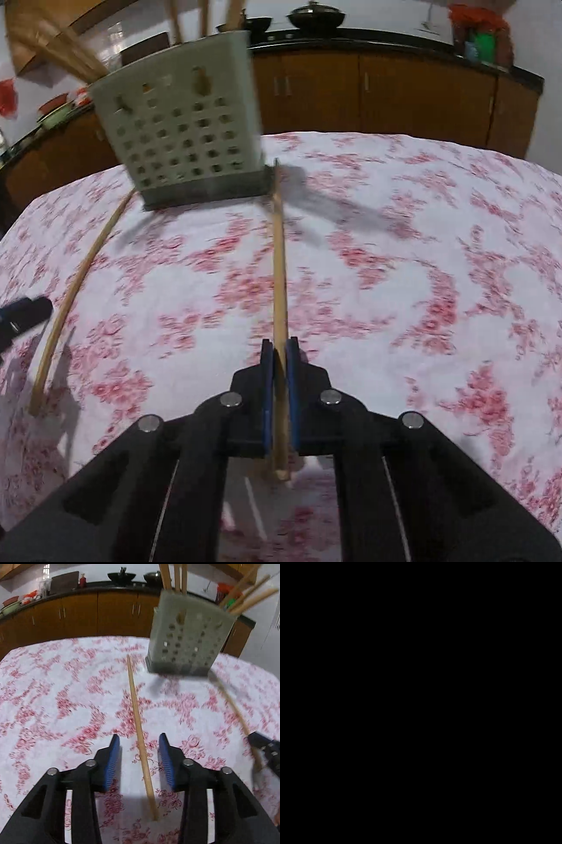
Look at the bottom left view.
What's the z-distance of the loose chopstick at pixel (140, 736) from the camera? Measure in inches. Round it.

6 inches

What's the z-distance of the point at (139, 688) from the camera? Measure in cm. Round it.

20 centimetres

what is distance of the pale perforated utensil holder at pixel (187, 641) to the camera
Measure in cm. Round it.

19 centimetres

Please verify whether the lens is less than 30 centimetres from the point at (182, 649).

yes

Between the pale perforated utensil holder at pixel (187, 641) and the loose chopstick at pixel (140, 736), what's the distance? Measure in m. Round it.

0.16 metres

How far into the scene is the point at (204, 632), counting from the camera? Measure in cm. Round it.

17 centimetres

